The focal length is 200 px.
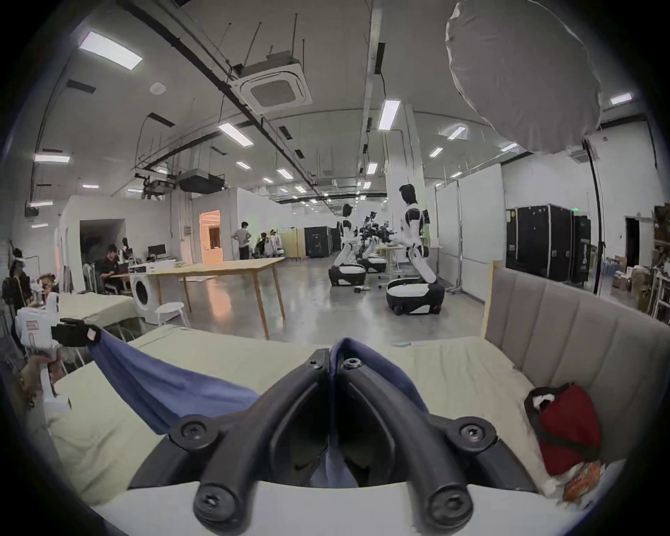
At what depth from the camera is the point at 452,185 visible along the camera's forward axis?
107.22 inches

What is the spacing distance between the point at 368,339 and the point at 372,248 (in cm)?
338.6

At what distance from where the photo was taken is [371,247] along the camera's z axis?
4.891m

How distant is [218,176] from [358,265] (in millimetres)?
6717

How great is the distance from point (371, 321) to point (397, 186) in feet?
14.834

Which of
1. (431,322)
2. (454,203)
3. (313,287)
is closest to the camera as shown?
(431,322)

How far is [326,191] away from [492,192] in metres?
7.575

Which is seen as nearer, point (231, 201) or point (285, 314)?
point (285, 314)

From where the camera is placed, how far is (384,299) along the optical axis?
111.86 inches

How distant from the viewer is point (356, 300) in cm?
291.6

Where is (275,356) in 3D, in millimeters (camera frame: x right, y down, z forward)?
(-266, 394, 799)

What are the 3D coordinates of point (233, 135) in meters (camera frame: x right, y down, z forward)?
(-2.240, -2.906, 3.341)

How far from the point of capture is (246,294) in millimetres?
3776

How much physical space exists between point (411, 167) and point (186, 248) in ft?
27.691

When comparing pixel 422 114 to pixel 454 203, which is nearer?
pixel 454 203

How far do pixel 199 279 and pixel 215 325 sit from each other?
4.154 metres

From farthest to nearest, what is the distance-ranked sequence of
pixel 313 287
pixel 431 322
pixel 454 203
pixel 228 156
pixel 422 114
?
pixel 228 156 → pixel 422 114 → pixel 313 287 → pixel 454 203 → pixel 431 322

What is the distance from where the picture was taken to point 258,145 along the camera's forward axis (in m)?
6.523

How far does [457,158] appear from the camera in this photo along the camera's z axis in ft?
21.926

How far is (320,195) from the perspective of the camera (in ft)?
25.716

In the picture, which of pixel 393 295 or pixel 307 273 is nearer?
pixel 393 295

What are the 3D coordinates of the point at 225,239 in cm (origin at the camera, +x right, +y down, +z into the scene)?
(-405.0, -105.5, 653.0)

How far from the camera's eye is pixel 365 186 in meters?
8.018
